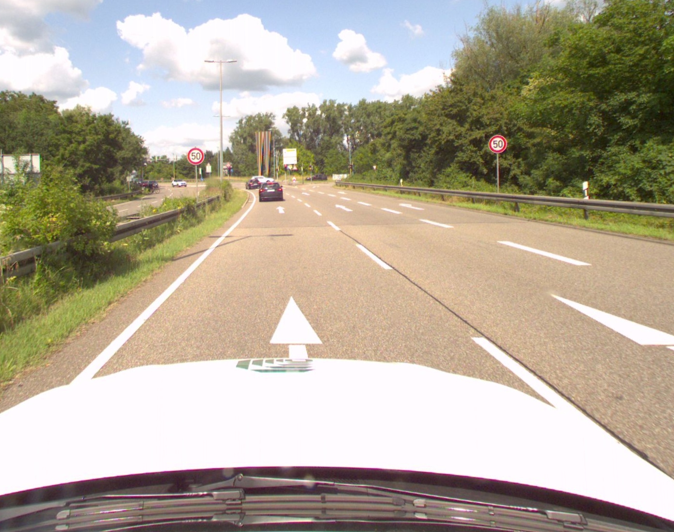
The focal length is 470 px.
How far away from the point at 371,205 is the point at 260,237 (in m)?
13.7

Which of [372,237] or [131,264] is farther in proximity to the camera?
[372,237]

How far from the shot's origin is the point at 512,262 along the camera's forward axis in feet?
29.4

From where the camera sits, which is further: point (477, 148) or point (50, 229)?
point (477, 148)

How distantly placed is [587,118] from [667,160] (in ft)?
16.3

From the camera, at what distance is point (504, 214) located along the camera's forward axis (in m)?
19.0

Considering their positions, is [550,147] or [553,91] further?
[550,147]

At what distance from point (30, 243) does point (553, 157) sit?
24.0m

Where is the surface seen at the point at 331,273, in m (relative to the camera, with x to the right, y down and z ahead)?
(-0.13, 0.10, 7.87)

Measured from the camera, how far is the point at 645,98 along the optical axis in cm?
1769

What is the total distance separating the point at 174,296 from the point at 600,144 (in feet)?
65.6

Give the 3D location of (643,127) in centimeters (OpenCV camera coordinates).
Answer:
(1130, -521, 1880)

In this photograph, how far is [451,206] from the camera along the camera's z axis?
24.1 metres

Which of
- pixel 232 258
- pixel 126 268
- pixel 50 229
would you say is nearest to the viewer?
pixel 50 229

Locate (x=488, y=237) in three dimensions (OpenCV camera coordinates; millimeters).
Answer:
(3681, -769, 12448)

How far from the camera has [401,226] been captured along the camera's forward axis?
1514 cm

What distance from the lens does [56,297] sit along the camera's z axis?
18.4ft

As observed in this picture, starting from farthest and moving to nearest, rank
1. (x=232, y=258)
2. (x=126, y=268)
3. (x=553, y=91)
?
(x=553, y=91), (x=232, y=258), (x=126, y=268)

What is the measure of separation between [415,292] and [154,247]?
617 centimetres

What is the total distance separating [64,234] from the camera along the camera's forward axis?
6.21 metres

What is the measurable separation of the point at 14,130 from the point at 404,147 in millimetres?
48594

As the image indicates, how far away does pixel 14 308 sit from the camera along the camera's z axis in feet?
15.4

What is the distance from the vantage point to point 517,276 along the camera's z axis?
7.86m
